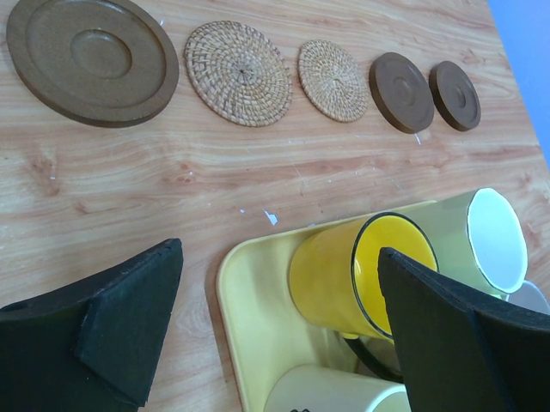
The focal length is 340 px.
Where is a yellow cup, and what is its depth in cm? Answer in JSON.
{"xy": [333, 276], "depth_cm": 22.9}
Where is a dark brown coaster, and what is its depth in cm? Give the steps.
Location: (400, 89)
Edges: (379, 57), (424, 129)
Size in pixels = sqrt((424 - 379)^2 + (129 - 57)^2) = 85 px
Physical size ≈ 10.7 cm
Distance from the camera = focal length * physical size / size in pixels = 340 * 10.7 / 85 = 42.8 cm
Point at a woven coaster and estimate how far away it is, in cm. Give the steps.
Location: (239, 75)
Edges: (195, 30), (282, 116)
Size in pixels = sqrt((282 - 195)^2 + (116 - 30)^2) = 122 px
Physical size ≈ 10.6 cm
Distance from the camera = focal length * physical size / size in pixels = 340 * 10.6 / 122 = 29.5 cm
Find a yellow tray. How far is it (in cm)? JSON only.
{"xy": [271, 341], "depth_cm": 26.2}
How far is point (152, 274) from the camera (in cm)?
11.5
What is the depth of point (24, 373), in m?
0.061
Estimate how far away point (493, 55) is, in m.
0.624
